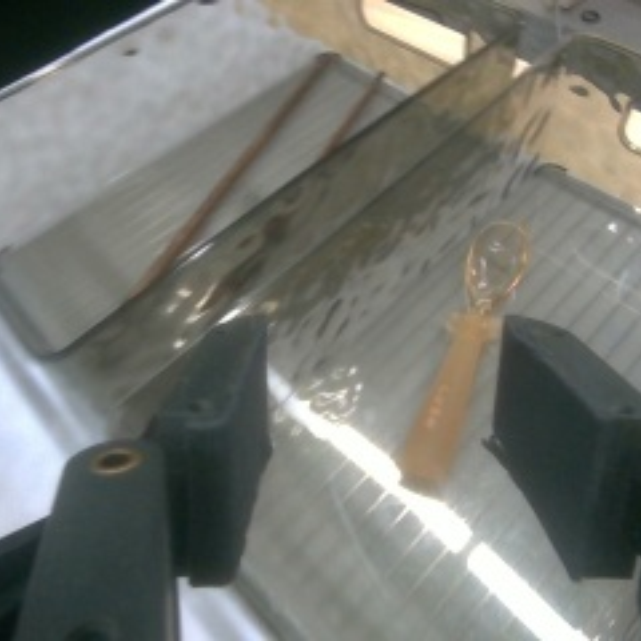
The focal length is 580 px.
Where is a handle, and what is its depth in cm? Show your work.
Location: (436, 434)
Endpoints: (416, 487), (480, 316)
Size in pixels = sqrt((480 - 416)^2 + (487 - 316)^2) = 183 px
True size ≈ 8.0 cm
Distance from the camera = focal length * true size / size in pixels = 580 * 8.0 / 183 = 25.4 cm
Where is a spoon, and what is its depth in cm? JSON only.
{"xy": [495, 260], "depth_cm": 28.4}
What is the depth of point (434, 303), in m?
0.275
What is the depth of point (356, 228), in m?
0.216
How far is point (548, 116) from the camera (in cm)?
29.2
